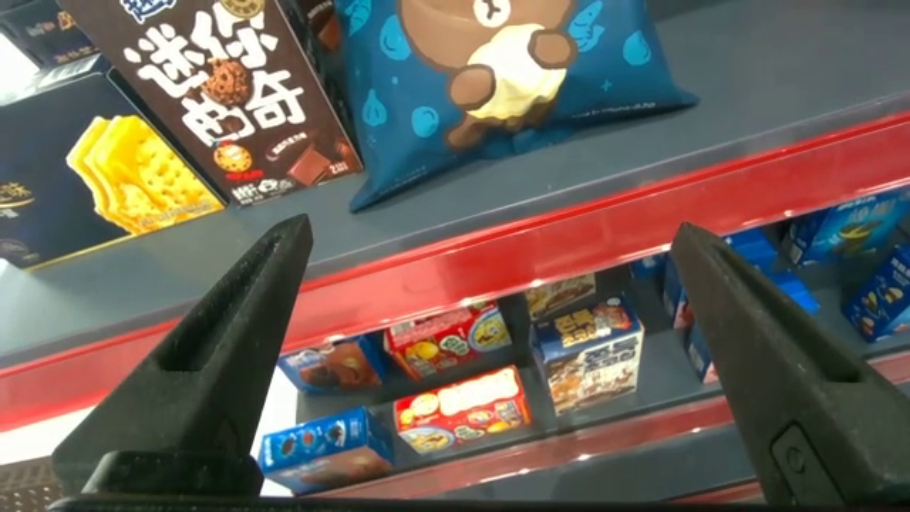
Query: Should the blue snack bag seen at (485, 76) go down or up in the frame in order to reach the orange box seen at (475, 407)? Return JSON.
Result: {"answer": "down"}
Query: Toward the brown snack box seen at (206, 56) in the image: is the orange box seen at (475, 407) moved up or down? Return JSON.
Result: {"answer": "up"}
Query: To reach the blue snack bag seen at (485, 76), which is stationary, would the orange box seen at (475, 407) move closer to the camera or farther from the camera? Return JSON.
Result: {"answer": "closer"}
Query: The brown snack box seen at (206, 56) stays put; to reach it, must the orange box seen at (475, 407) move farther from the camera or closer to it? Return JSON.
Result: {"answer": "closer"}
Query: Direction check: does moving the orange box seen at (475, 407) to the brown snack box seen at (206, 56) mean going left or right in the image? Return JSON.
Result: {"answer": "left"}
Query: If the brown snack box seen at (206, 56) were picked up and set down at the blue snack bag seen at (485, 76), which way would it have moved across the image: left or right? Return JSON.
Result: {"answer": "right"}
